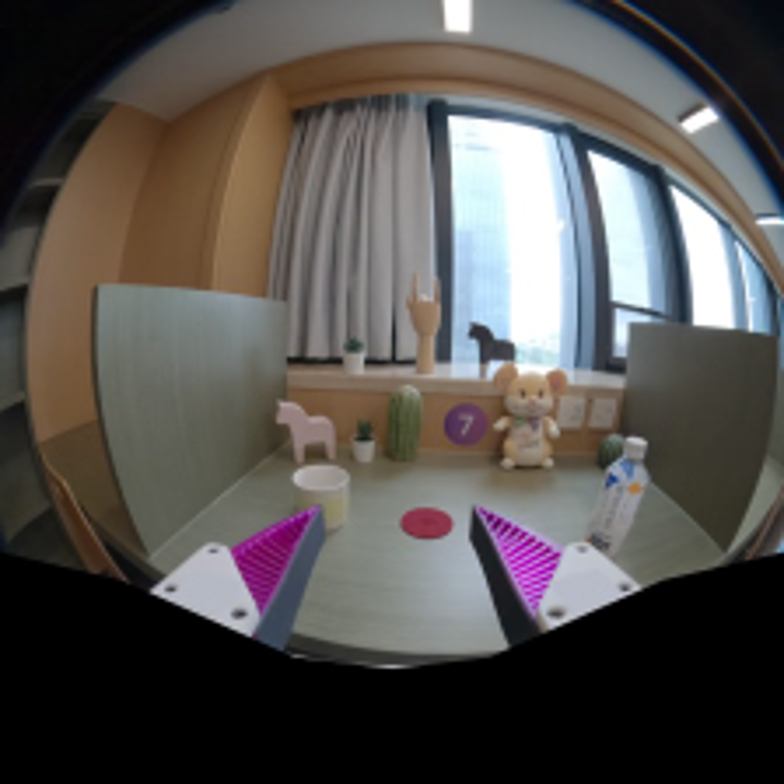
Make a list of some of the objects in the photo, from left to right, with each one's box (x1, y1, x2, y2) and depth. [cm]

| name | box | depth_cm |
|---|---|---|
| gray curtain | [270, 94, 434, 360] | 100.3 |
| pink horse figurine | [276, 402, 336, 462] | 71.1 |
| white cup | [290, 466, 350, 532] | 52.0 |
| small potted plant | [343, 336, 364, 374] | 81.0 |
| small potted plant | [354, 420, 374, 462] | 74.5 |
| green cactus | [357, 420, 374, 441] | 74.2 |
| green cactus | [388, 385, 424, 462] | 72.0 |
| red round coaster | [399, 508, 452, 539] | 49.1 |
| wooden hand model | [406, 273, 441, 374] | 84.3 |
| purple round sign | [444, 402, 486, 444] | 80.0 |
| black horse figurine | [469, 322, 514, 378] | 81.2 |
| mouse plush toy | [494, 364, 567, 469] | 66.2 |
| white wall socket | [556, 396, 588, 430] | 74.2 |
| plastic bottle | [588, 438, 651, 556] | 26.4 |
| white wall socket | [588, 399, 616, 430] | 73.5 |
| green cactus | [598, 434, 623, 469] | 63.3 |

